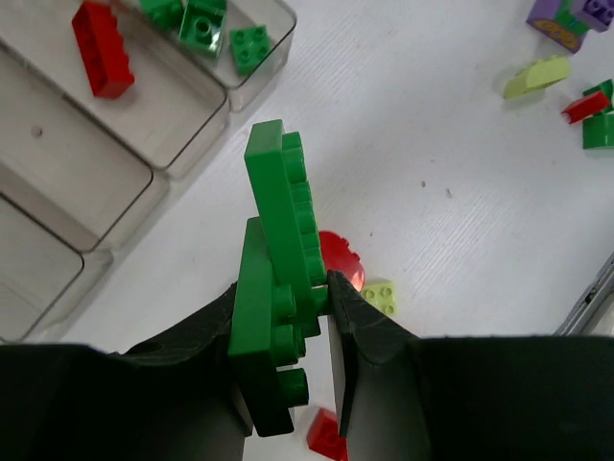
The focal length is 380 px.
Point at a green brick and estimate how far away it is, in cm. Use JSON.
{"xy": [250, 43], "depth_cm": 31.4}
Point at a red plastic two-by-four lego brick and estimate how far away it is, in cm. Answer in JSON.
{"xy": [94, 23], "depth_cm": 28.1}
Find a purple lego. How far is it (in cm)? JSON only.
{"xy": [598, 18], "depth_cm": 32.6}
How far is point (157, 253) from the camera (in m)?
0.326
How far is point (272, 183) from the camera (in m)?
0.098
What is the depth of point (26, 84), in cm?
30.8
